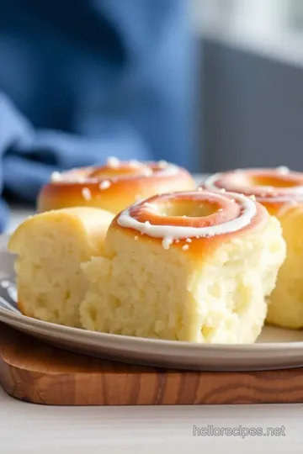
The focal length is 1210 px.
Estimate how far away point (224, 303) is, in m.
0.498
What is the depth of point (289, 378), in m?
0.461
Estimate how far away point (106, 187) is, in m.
0.578
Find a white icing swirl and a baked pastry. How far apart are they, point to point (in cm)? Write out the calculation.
White icing swirl: at (189, 229), depth ~ 48.2 cm
Baked pastry: at (186, 270), depth ~ 47.3 cm
Difference across the image ~ 1.6 cm
Depth difference = 48.2 - 47.3 = 0.9 cm
Total distance = sqrt(difference across the image**2 + depth difference**2) = sqrt(1.6**2 + 0.9**2) = 1.8 cm
